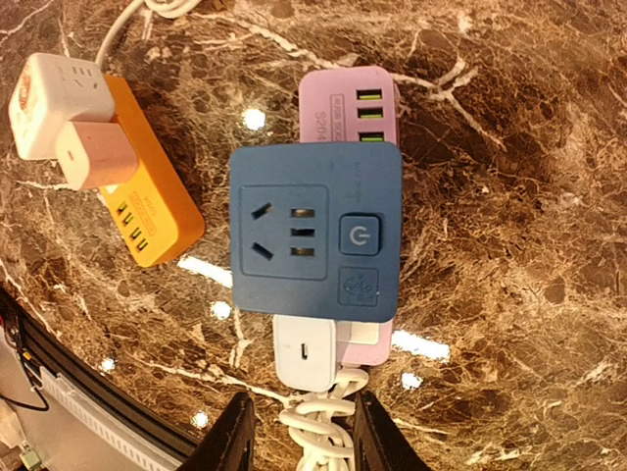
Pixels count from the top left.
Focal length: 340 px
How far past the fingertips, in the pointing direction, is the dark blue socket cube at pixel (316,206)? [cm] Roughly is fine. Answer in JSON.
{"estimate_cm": 4}
